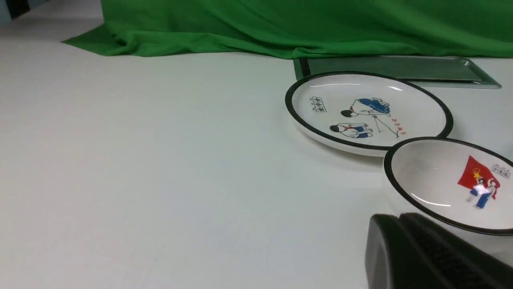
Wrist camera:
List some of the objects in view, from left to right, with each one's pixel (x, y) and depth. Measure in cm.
green cloth: [283, 29]; 60.7 cm
white plate: [356, 112]; 44.9 cm
green tray: [454, 72]; 56.9 cm
white bowl: [467, 188]; 31.7 cm

